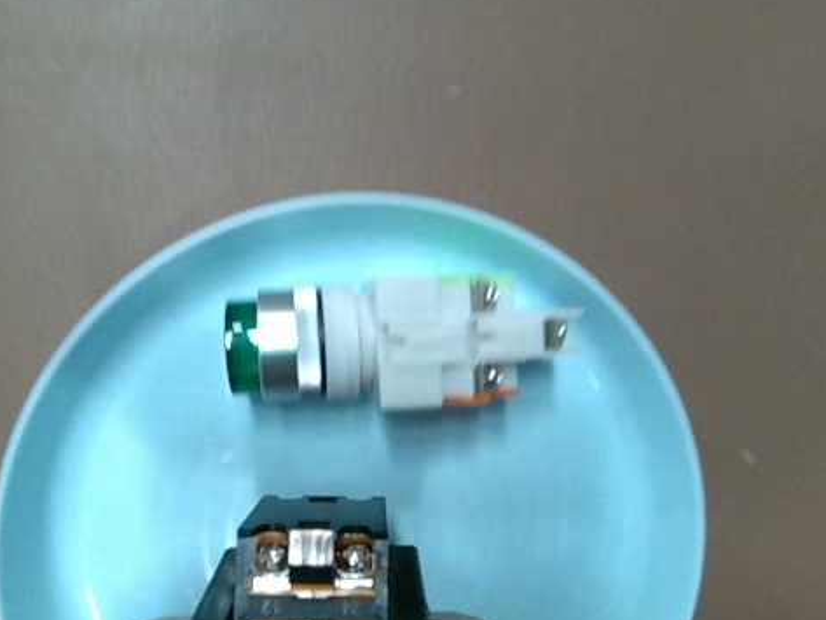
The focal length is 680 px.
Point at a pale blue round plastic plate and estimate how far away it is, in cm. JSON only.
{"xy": [550, 505], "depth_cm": 19.4}
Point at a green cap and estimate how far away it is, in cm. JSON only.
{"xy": [243, 367], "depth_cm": 15.8}
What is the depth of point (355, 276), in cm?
17.6
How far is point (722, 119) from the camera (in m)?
0.195
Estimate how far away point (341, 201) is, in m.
0.167
